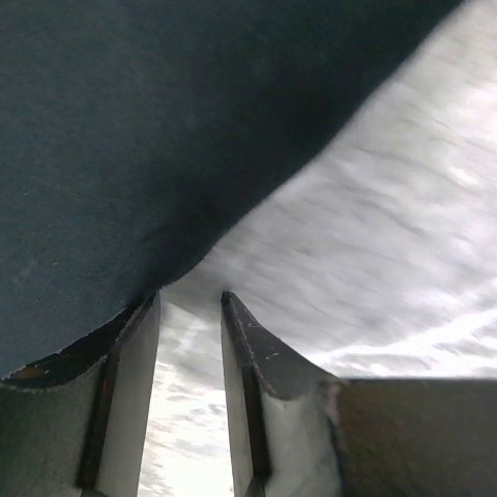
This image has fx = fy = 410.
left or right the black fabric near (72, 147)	Left
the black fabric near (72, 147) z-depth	12 cm
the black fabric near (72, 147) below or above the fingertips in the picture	Above
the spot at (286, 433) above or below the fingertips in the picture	Below
